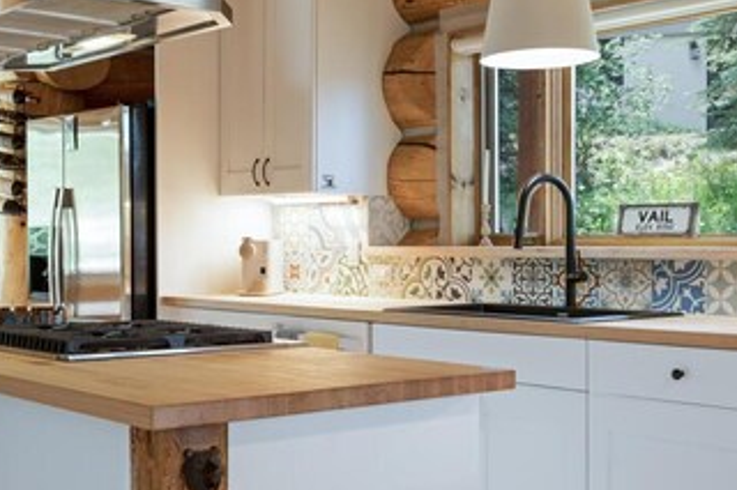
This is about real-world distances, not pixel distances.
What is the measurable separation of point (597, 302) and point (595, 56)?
3.69 feet

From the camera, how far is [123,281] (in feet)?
16.2

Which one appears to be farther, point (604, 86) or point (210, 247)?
point (210, 247)

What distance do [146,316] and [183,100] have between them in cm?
99

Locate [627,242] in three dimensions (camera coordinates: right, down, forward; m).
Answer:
(0.91, -0.01, 3.99)

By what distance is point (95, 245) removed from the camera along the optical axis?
5.08 m

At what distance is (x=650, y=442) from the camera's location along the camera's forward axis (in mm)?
3102

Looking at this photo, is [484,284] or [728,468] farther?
[484,284]

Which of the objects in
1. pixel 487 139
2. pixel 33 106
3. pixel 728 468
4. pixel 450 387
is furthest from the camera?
pixel 33 106

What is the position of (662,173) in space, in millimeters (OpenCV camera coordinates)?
(1013, -246, 3946)

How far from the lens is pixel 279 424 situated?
1899 millimetres

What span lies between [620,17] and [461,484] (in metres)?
2.29

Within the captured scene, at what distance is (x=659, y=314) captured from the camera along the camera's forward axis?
144 inches

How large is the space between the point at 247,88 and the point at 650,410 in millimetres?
2517

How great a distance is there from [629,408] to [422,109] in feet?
6.27

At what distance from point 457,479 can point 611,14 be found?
2311 mm

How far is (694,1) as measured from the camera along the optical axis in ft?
12.3

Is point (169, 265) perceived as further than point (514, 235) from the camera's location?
Yes

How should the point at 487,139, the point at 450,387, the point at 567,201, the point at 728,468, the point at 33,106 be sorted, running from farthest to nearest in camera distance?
the point at 33,106
the point at 487,139
the point at 567,201
the point at 728,468
the point at 450,387

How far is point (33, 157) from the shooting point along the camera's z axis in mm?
5487

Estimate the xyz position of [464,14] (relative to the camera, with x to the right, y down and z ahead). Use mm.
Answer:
(375, -910, 4464)

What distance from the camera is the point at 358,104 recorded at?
4.71 m

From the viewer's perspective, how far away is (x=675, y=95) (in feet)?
12.9
